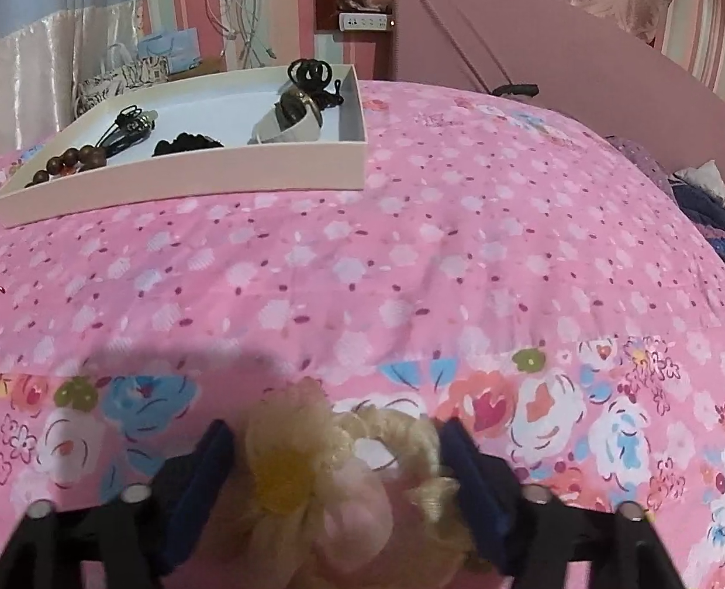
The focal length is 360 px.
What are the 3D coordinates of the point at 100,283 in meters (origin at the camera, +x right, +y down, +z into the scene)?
(-0.142, -0.009, 0.159)

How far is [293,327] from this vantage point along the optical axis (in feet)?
0.483

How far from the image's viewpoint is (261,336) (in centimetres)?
14.3

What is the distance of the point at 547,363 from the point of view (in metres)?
0.139

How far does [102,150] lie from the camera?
24.9 cm

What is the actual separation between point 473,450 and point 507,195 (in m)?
0.189

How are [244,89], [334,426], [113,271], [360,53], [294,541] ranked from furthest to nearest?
[360,53] → [244,89] → [113,271] → [334,426] → [294,541]

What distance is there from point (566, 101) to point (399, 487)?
1.346 m

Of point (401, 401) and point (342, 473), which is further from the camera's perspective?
point (401, 401)

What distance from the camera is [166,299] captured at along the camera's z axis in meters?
0.154

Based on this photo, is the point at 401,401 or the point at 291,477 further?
the point at 401,401

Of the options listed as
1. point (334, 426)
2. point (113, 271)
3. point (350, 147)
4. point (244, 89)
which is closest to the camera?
point (334, 426)

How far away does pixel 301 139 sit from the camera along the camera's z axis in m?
0.226

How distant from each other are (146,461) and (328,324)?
0.091 meters

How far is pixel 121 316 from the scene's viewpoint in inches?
5.72

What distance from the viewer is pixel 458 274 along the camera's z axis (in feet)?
0.566

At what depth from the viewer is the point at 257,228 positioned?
193mm

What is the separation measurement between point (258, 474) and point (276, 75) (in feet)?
1.364

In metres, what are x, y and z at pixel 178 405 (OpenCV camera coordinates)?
(-0.069, 0.041, 0.118)

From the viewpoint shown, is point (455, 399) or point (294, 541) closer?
point (294, 541)

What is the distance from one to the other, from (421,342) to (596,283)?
0.391 ft

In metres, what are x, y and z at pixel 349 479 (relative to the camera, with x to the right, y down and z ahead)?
(-0.003, 0.050, 0.088)

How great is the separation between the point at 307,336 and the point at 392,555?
9.0 centimetres
